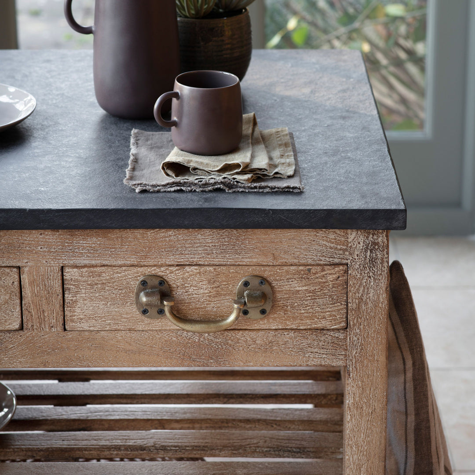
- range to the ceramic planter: 1.37m
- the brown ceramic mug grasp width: 0.10m
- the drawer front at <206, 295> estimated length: 0.30m
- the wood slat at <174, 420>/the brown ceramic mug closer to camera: the brown ceramic mug
